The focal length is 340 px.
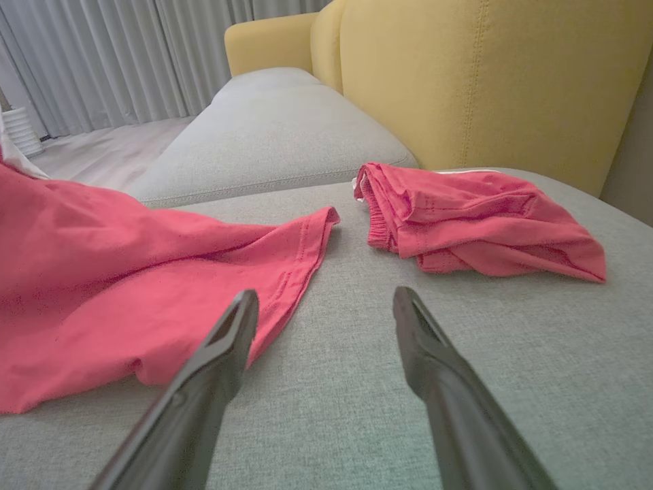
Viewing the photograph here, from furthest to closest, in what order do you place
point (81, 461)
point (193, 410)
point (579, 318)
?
point (579, 318) > point (81, 461) > point (193, 410)

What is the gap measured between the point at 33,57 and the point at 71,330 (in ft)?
13.88

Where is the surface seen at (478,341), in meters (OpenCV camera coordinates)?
(0.087, 0.055, 0.188)

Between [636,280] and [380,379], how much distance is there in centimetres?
19.9

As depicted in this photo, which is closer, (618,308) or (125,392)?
(125,392)

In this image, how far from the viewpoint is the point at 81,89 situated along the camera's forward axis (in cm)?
323.7

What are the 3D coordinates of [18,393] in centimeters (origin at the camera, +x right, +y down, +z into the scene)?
(-17.2, 8.3, 17.2)

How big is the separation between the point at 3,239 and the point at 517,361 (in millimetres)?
330

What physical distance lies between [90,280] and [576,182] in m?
0.71

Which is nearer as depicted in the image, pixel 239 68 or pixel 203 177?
pixel 203 177

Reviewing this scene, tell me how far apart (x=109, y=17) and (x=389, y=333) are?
4014mm

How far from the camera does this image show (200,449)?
6.3 cm

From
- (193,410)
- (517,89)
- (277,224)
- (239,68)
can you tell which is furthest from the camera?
(239,68)

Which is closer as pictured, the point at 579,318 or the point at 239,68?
the point at 579,318

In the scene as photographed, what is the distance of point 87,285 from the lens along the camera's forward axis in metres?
0.23

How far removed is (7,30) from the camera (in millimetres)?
2927

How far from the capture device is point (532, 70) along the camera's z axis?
0.49 meters

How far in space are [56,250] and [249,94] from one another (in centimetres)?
125.4

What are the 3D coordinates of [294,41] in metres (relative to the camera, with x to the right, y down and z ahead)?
(-0.226, -1.450, 2.485)

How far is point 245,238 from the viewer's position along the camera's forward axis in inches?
10.24

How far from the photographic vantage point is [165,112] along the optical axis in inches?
134.99

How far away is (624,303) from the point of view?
0.682 ft

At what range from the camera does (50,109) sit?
10.744 ft
